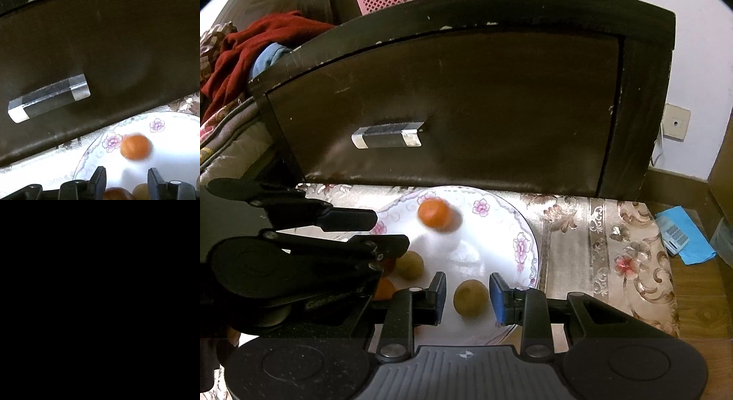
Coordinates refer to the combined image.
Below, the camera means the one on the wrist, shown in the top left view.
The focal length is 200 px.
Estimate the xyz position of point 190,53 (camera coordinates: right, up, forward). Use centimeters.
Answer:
(11.4, 6.3, 23.9)

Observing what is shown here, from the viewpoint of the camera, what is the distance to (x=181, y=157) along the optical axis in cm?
21.0

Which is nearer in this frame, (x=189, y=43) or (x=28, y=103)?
(x=28, y=103)

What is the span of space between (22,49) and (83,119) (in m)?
0.116

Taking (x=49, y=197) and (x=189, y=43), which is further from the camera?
(x=189, y=43)

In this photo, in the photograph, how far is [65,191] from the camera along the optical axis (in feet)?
0.291

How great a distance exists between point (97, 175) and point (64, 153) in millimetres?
135

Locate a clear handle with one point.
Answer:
(49, 102)

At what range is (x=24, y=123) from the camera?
0.235m

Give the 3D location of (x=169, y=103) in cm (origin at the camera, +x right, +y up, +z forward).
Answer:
(9.7, -0.4, 27.2)

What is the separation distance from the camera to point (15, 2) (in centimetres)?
15.6

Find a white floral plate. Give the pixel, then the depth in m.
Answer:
(183,151), 0.213 m

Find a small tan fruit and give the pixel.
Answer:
(143, 195)

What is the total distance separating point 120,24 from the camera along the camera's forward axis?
199 mm

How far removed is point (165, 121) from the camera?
231mm

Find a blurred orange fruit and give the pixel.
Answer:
(135, 147)

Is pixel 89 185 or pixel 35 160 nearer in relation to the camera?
pixel 89 185

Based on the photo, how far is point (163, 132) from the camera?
0.758 feet

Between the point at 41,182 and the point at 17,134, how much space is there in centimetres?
6.7

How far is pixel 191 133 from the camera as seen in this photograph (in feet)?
0.705
